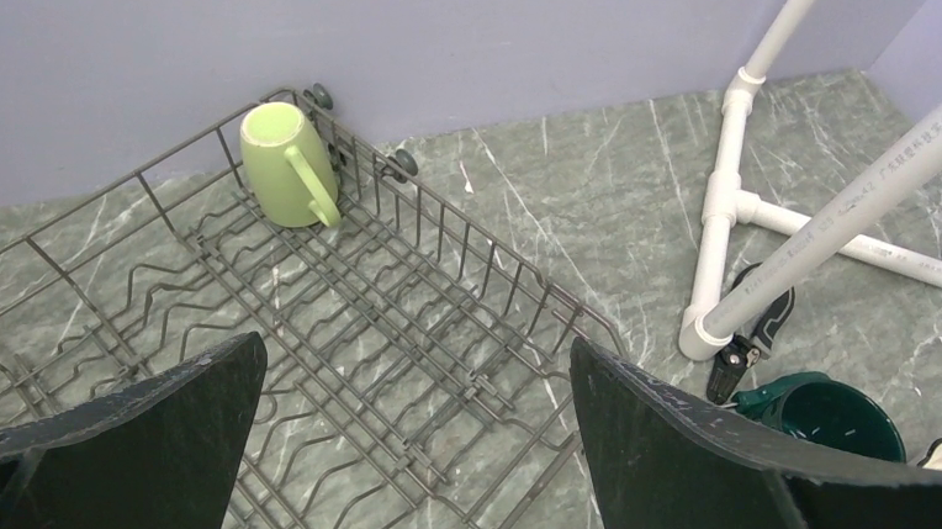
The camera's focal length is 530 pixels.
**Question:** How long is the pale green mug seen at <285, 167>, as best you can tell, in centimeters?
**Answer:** 12.2cm

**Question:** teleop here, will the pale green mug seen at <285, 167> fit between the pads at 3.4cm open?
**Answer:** No

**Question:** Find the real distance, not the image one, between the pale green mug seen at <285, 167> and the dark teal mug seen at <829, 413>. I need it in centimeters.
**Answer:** 50.1cm

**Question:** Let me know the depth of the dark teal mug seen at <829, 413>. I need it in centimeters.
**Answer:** 42.2cm

